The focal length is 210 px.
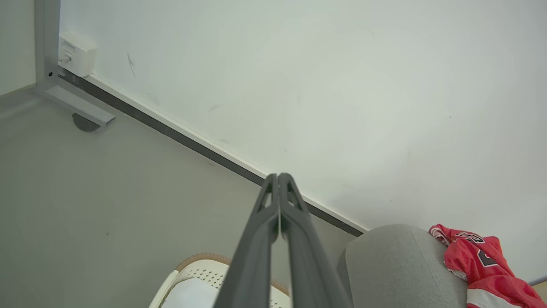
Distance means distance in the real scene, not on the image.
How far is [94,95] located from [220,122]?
40.4cm

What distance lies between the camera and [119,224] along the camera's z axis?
1.571 feet

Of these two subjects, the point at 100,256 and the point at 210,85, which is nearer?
the point at 100,256

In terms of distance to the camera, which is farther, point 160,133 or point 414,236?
point 160,133

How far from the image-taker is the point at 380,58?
54.6 cm

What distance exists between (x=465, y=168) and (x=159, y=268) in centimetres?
100.3

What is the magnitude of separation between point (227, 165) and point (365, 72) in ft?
1.806

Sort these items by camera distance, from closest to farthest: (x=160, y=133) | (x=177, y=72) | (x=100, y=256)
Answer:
(x=100, y=256)
(x=177, y=72)
(x=160, y=133)

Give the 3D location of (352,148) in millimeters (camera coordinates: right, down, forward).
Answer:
(269, -52, 714)

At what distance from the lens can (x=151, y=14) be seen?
526mm

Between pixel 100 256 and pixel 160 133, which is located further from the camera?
pixel 160 133

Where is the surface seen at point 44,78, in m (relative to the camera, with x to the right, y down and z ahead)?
(-0.575, -0.214, 0.485)

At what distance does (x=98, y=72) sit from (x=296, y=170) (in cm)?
72.1

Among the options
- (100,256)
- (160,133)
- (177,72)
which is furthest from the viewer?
(160,133)

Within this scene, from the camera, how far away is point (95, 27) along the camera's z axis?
0.549 m

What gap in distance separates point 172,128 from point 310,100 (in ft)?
1.547

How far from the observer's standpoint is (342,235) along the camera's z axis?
940mm

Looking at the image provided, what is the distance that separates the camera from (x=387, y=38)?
51.9cm

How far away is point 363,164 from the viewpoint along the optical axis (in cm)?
74.9

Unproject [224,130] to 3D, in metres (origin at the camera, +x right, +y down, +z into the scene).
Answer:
(-0.171, -0.113, 0.713)

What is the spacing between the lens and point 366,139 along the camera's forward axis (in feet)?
2.269

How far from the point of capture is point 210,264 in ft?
1.355

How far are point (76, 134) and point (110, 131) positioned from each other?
84 millimetres
